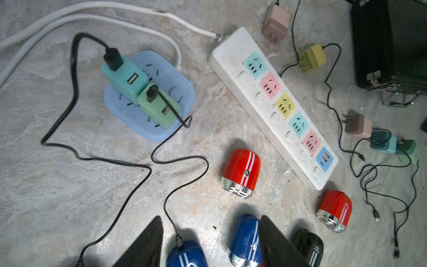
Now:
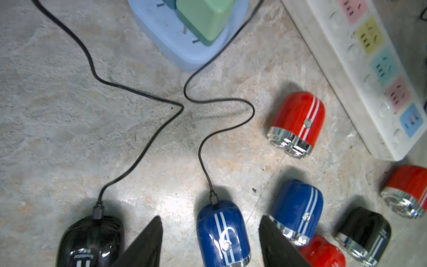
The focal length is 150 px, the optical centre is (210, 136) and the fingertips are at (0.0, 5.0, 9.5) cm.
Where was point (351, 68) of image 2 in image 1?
[275, 129]
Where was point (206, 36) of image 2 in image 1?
[163, 126]
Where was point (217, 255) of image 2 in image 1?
out of view
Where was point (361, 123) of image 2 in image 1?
[291, 163]
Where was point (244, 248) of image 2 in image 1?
out of view
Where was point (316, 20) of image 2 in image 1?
[246, 99]
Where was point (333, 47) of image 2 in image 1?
[261, 115]
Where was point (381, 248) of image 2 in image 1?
[317, 261]
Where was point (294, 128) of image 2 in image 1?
[237, 178]
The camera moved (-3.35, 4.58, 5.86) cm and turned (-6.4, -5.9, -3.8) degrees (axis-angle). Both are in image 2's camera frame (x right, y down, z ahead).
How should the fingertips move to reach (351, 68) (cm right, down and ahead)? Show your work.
Same point in image 1: (275, 129)
Lens distortion: small
Corrected for the turn = (275, 129) rotated by (6.4, 5.9, 3.8) degrees = (296, 116)
Parallax in x = 296 − 351 = -55 px
Pixels from centre = 296 − 210 = 86 px
Depth = (focal length × move right − pixels from centre × move ahead) / parallax = (150 × (-3.35) − 86 × 5.86) / (-55) = (-502.5 − 503.96) / (-55) = -1006.46 / (-55) = 18.3 cm
Right of the camera ≈ 17.3 cm
Down from the camera ≈ -7.8 cm
Offset = (right, down, depth) − fingertips = (17.3, -7.8, 18.3) − (0.0, 5.0, 9.5) = (17.3, -12.8, 8.8) cm
Is that point where the fingertips would close? no
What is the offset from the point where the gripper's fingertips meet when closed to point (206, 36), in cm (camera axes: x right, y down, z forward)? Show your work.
Same point in image 1: (163, 126)
Lens distortion: small
Corrected for the turn = (163, 126) rotated by (6.4, 5.9, 3.8) degrees = (180, 107)
Parallax in y = 107 − 36 = 71 px
Pixels from centre = 107 − 136 = -29 px
Depth = (focal length × move down − pixels from centre × move ahead) / parallax = (150 × 4.58 − (-29) × 5.86) / 71 = (687 − (-169.94)) / 71 = 856.94 / 71 = 12.1 cm
Right of the camera ≈ -0.3 cm
Down from the camera ≈ -7.5 cm
Offset = (right, down, depth) − fingertips = (-0.3, -7.5, 12.1) − (0.0, 5.0, 9.5) = (-0.3, -12.5, 2.6) cm
Is that point where the fingertips would close? no
